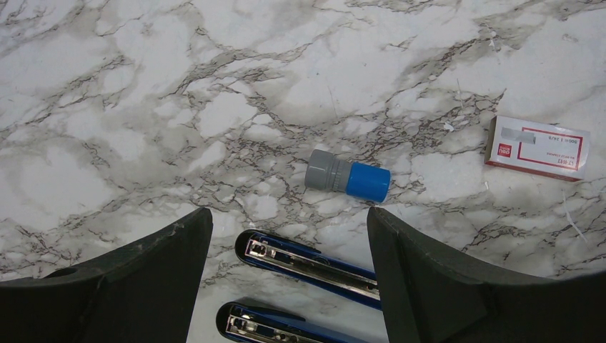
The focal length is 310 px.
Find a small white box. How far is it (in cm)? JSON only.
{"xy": [542, 149], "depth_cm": 24.0}
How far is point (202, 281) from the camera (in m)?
0.269
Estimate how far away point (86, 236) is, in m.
0.291
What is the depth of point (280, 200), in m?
0.272
